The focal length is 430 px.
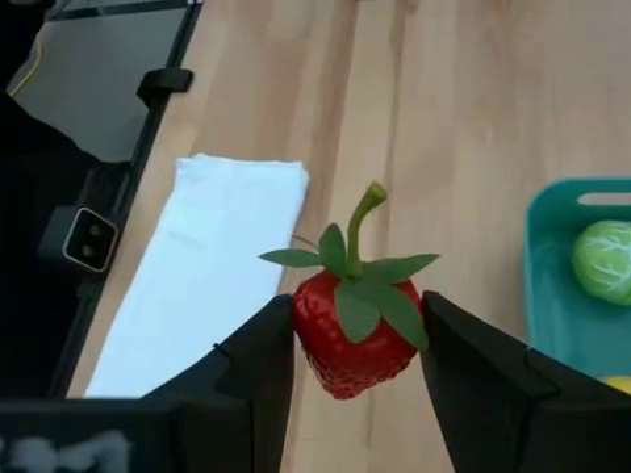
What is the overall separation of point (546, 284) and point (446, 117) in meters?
0.15

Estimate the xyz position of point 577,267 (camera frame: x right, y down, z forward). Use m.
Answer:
(0.159, 0.019, 0.255)

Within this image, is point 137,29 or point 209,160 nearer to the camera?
point 209,160

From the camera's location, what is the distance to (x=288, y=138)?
0.38m

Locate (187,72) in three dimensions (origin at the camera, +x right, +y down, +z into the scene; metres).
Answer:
(-0.132, -0.168, 0.436)

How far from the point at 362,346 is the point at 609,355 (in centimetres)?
23.6

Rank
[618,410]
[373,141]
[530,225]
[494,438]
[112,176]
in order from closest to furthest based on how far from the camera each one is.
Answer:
[618,410], [494,438], [530,225], [373,141], [112,176]

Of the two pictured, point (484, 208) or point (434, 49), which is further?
point (434, 49)

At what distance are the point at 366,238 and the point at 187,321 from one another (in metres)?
0.15

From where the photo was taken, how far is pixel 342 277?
97mm

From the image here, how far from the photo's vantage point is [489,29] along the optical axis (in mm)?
378

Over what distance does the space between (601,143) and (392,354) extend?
1.005 ft

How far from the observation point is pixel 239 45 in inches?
17.47

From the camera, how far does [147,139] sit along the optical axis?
417 millimetres

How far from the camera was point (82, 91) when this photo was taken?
181.1 centimetres

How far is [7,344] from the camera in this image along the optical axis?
44.8cm

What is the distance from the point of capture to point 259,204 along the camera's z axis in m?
0.34
